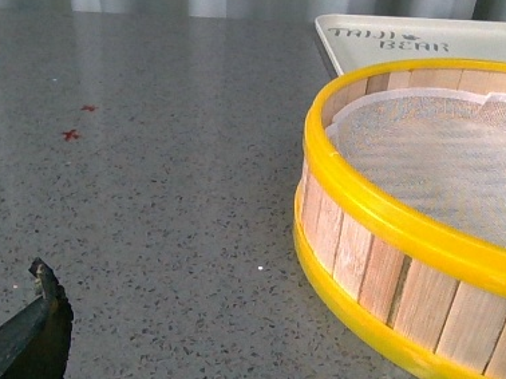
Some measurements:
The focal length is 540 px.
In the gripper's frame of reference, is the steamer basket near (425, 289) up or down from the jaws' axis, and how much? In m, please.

0.057 down

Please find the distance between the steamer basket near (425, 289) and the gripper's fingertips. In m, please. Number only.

0.109

